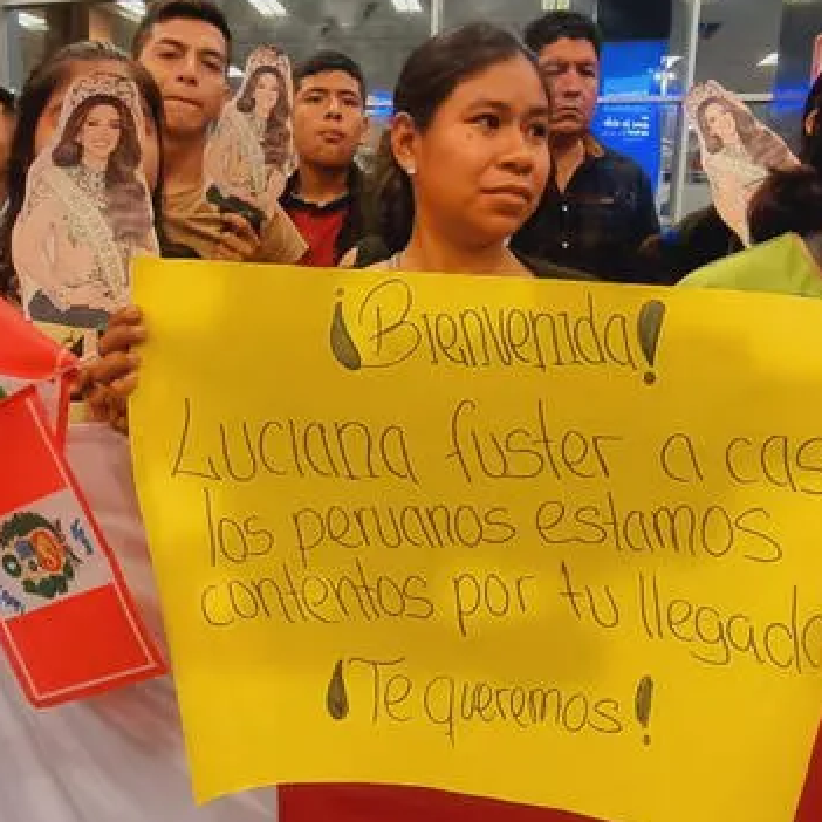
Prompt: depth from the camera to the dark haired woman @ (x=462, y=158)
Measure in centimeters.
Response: ~142.3 cm

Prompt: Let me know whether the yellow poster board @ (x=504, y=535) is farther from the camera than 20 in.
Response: yes

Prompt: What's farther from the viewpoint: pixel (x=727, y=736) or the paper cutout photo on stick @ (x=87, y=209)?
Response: the paper cutout photo on stick @ (x=87, y=209)

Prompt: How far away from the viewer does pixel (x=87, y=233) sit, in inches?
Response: ~45.7 in

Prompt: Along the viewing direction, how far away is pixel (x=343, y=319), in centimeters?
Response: ~104.9 cm

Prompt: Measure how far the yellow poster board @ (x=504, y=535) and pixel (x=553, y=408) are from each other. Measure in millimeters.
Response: ~117 mm

